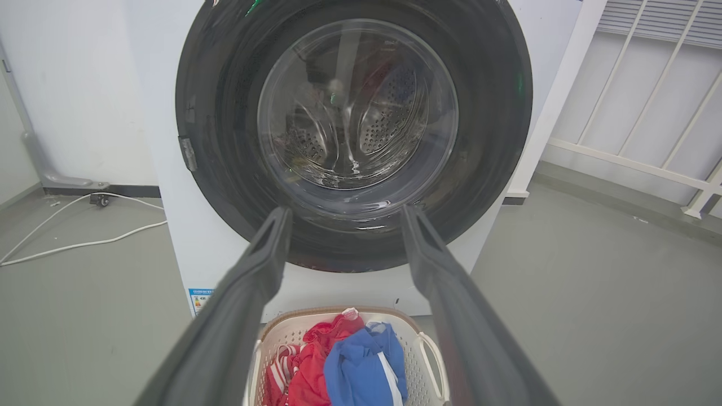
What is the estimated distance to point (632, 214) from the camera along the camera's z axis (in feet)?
4.708

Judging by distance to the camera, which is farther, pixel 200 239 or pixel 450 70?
pixel 200 239

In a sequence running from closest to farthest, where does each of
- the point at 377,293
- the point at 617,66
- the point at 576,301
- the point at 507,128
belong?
the point at 507,128 → the point at 377,293 → the point at 576,301 → the point at 617,66

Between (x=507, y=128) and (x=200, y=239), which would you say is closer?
(x=507, y=128)

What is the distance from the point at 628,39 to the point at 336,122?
1.888m

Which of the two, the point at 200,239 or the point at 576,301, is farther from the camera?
the point at 576,301

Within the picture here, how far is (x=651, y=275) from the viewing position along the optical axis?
972 millimetres

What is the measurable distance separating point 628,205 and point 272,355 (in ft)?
6.672

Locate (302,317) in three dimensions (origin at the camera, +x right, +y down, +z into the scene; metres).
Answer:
(-0.105, 0.232, 0.525)

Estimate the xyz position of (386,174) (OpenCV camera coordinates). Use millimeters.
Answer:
(54, -39, 515)

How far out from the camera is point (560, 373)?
622 mm

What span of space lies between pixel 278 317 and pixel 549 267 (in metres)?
0.938

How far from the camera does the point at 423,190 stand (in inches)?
19.11

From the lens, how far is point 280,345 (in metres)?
0.518

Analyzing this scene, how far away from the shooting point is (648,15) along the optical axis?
1.333m

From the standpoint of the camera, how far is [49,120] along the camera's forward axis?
0.859m

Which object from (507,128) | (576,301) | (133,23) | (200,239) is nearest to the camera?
(133,23)

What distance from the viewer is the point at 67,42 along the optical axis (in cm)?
75.9

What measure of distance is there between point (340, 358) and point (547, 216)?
4.086 ft

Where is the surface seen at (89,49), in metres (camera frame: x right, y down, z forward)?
(-0.794, -0.436, 0.778)

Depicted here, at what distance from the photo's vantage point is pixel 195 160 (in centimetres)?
38.0

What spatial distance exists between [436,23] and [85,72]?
41.64 inches

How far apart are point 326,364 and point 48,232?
100.5 centimetres
